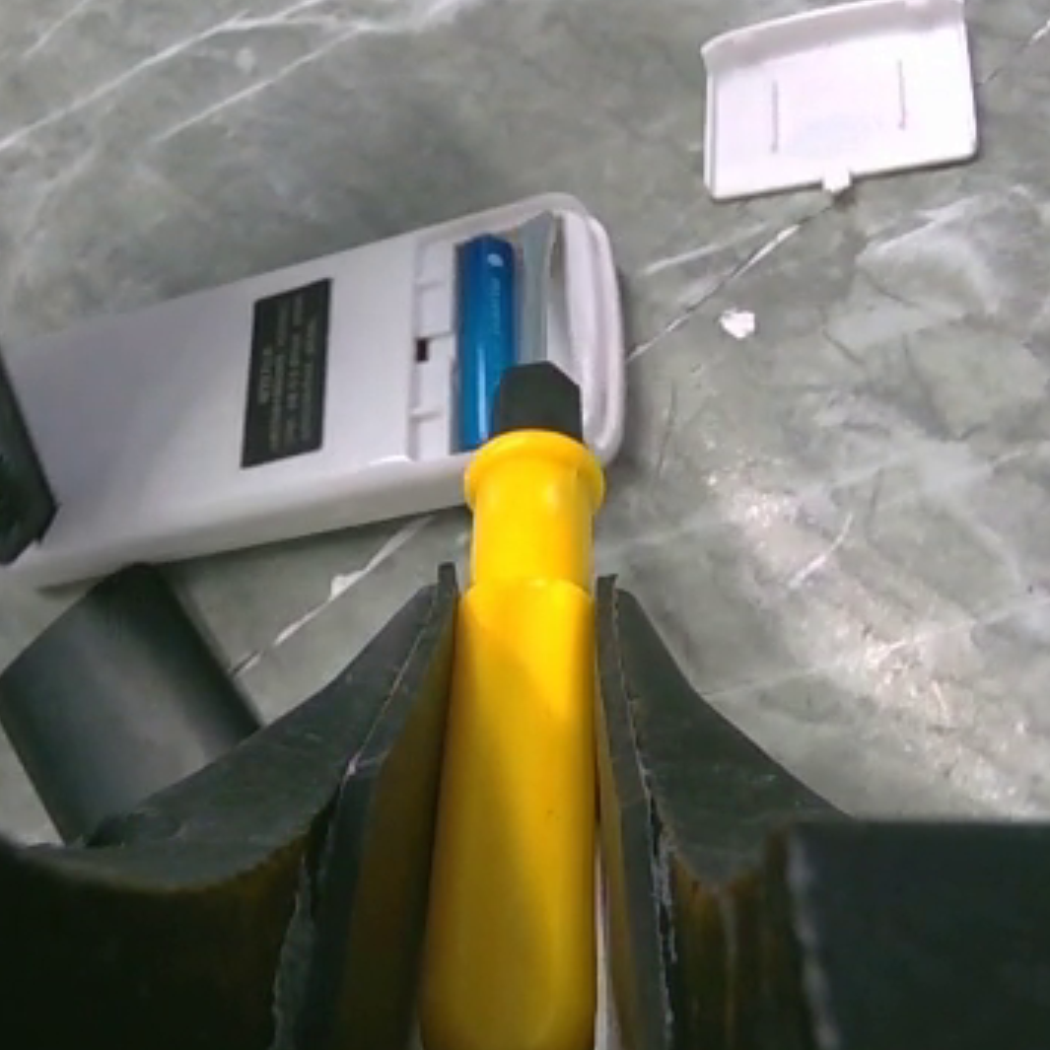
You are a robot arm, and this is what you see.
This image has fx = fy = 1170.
Considering the gripper fingers open to 8 centimetres, is the white cover plate at x=844, y=93 too wide to fit between them? Answer in JSON.
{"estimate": false}

From the camera's point of view, does the yellow-handled screwdriver at x=522, y=779 need to move closer or farther to get to the white cover plate at x=844, y=93? Answer in JSON.
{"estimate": "farther"}

Horizontal position check: is the white cover plate at x=844, y=93 right or left of the yellow-handled screwdriver at x=522, y=779 in the image? Answer in JSON.
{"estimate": "right"}

In the frame, which way do you look from the white cover plate at x=844, y=93 to find the yellow-handled screwdriver at x=522, y=779: down or up? Answer in JSON.
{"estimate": "down"}

